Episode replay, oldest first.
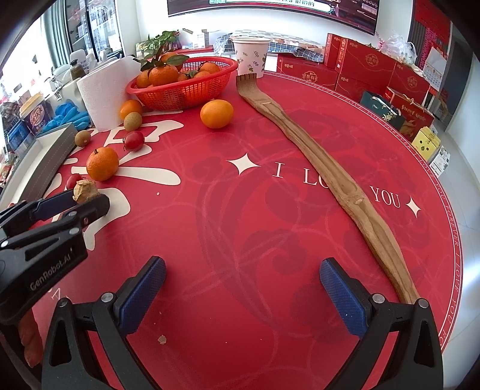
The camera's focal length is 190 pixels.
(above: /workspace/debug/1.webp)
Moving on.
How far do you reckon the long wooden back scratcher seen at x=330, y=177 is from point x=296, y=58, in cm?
141.6 cm
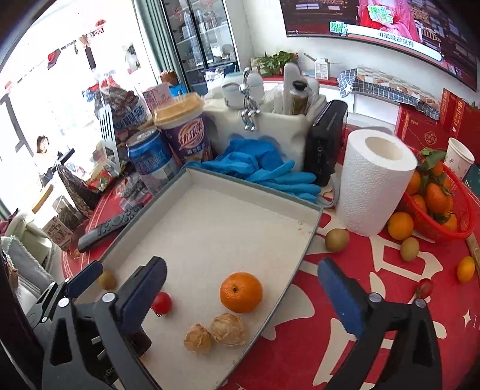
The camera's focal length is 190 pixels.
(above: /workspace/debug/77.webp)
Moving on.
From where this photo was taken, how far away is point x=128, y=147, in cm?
21.6 cm
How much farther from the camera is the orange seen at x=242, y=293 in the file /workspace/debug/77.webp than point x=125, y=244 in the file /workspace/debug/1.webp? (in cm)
2.1 cm
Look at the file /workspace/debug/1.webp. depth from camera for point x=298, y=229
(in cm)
12.7 cm
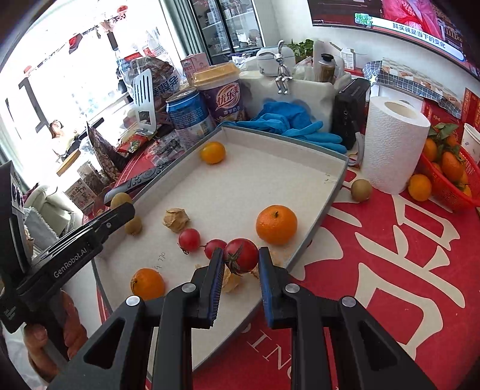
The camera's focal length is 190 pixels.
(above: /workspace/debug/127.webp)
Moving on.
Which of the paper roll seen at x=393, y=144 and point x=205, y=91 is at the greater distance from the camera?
Point x=205, y=91
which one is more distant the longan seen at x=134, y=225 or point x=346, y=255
The longan seen at x=134, y=225
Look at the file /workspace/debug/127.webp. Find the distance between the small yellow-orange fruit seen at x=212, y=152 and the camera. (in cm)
25.8 cm
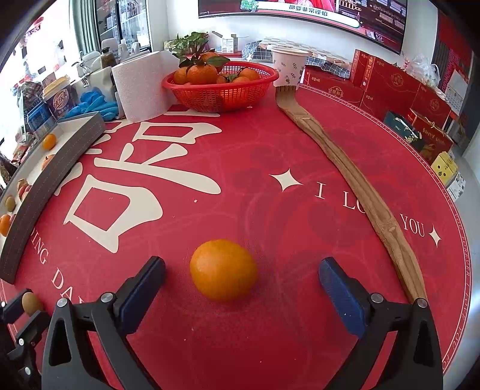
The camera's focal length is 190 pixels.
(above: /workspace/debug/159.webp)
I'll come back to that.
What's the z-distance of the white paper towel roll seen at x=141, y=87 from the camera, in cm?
18.3 cm
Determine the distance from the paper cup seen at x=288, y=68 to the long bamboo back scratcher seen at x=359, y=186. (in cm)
25.6 cm
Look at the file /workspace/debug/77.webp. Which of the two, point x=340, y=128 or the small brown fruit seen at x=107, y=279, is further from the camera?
Point x=340, y=128
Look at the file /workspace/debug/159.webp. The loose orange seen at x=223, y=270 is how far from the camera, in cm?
8.3 cm
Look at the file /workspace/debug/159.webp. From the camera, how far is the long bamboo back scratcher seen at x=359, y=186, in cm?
14.5 cm
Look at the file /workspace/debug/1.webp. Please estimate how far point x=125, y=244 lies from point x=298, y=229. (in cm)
13.0 cm
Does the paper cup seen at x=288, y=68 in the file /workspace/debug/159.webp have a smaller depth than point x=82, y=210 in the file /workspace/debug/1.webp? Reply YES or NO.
NO
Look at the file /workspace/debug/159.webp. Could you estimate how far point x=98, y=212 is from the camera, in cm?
13.5 cm
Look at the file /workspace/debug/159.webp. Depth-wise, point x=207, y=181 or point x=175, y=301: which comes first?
Point x=175, y=301
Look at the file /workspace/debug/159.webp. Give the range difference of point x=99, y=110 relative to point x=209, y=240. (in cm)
10.5 cm
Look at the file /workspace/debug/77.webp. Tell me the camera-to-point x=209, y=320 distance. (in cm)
15.4 cm
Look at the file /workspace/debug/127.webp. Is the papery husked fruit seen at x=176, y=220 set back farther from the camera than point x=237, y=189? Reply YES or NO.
NO
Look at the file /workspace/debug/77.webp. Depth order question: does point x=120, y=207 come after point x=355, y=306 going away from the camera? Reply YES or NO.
YES
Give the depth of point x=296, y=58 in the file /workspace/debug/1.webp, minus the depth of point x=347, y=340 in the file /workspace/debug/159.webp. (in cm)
93.1 cm
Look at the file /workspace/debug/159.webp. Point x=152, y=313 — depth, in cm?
9.3 cm
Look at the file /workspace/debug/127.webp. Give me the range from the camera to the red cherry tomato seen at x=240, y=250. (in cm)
10.9 cm
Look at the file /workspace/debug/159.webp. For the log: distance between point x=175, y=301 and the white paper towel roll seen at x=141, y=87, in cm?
25.1 cm
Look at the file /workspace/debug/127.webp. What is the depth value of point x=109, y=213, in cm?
14.1 cm
